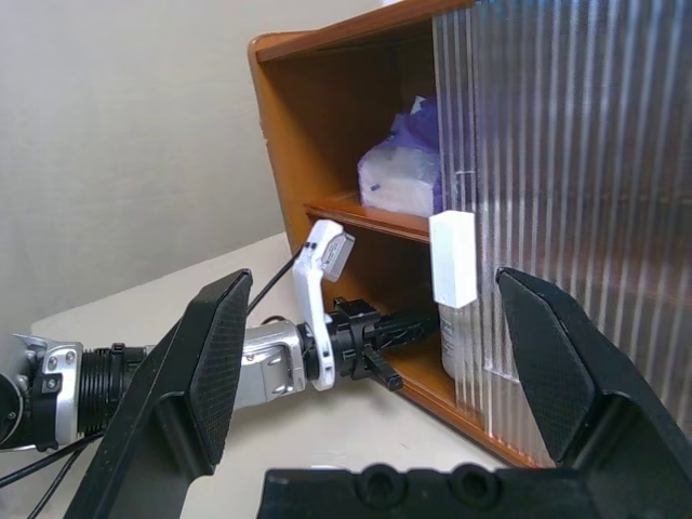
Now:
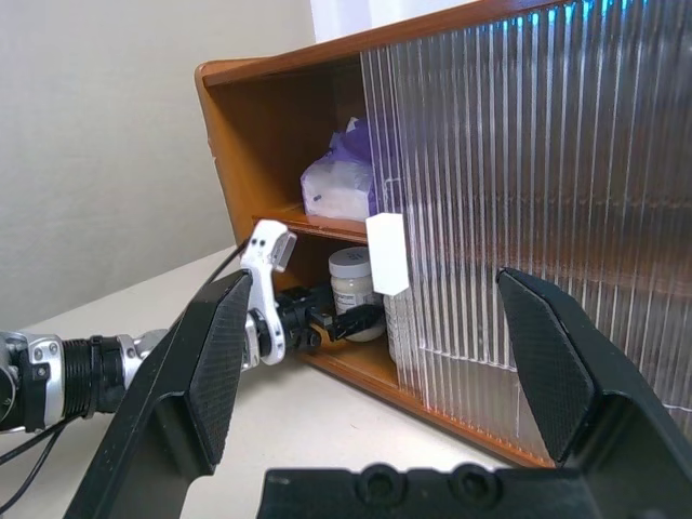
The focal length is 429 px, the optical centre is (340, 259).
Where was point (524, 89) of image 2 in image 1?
[658, 56]
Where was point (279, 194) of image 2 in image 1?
[333, 181]
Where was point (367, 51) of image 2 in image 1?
[441, 14]
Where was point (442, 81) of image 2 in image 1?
[538, 50]
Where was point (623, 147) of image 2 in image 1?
out of view
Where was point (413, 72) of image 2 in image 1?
[499, 40]
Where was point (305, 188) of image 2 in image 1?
[362, 176]
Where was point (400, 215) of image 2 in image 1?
[471, 214]
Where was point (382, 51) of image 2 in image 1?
[460, 14]
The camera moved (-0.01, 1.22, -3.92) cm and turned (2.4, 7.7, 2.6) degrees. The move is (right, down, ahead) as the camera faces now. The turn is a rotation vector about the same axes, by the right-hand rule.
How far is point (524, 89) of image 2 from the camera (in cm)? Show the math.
Match in image 1: (658, 56)
Lens distortion: small
Without the rotation = (658, 56) rotated by (-2.4, -7.7, -2.6) degrees = (564, 81)
Parallax in x = 564 - 524 = 40 px
Pixels from centre = 564 - 340 = 224 px
Depth = (focal length * move right - pixels from centre * move ahead) / parallax = (429 * (-0.01) - 224 * (-3.92)) / 40 = (-4.29 - (-878.08)) / 40 = 873.79 / 40 = 21.8 cm
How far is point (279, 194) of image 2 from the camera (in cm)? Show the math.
Match in image 1: (333, 181)
Lens distortion: small
Without the rotation = (333, 181) rotated by (-2.4, -7.7, -2.6) degrees = (272, 200)
Parallax in x = 272 - 279 = -7 px, too small to triangulate
Depth ≈ 47.9 cm
